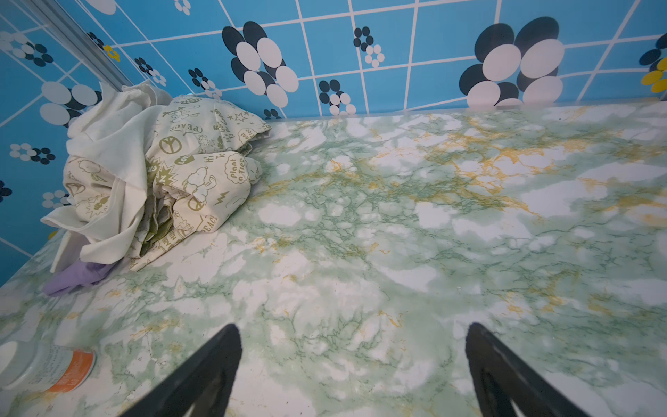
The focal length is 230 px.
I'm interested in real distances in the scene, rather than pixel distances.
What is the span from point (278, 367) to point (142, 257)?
0.319 metres

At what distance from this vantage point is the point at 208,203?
0.367 meters

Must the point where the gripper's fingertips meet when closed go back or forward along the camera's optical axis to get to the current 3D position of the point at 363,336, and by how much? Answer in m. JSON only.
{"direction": "forward", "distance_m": 0.159}

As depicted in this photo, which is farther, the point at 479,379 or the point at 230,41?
the point at 230,41

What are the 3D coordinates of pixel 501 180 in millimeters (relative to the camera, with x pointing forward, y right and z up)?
(325, 207, 28)

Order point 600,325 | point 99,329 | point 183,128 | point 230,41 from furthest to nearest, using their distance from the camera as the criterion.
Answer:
point 230,41 → point 183,128 → point 99,329 → point 600,325

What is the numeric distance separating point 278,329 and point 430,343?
0.569 ft

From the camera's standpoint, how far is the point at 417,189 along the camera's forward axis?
13.76 inches

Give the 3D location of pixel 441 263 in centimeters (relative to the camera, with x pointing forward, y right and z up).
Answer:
(27.9, 10.7, -6.9)

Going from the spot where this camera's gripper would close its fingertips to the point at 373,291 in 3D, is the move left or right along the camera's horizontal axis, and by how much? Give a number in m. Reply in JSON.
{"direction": "right", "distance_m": 0.028}

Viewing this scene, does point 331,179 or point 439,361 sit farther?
point 331,179

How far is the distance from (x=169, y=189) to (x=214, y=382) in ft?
1.290

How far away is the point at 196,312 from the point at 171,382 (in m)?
0.325

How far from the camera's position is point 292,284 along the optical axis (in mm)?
310

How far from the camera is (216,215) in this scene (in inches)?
15.02

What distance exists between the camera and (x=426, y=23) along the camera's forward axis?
38.2cm

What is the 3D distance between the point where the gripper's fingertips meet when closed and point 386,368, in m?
0.177

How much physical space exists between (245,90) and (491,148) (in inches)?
22.02

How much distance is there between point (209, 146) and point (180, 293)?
245 millimetres

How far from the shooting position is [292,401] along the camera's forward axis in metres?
0.235

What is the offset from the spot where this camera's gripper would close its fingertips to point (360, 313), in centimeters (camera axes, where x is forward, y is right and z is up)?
(17.4, 1.1, -7.0)

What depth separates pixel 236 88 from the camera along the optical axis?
23.05 inches

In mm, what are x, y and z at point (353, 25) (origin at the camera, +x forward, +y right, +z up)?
(414, 2, 294)

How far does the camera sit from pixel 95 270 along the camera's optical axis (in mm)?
385

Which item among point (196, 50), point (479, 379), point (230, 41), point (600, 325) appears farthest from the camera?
point (196, 50)

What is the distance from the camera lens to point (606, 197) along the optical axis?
27.6 centimetres
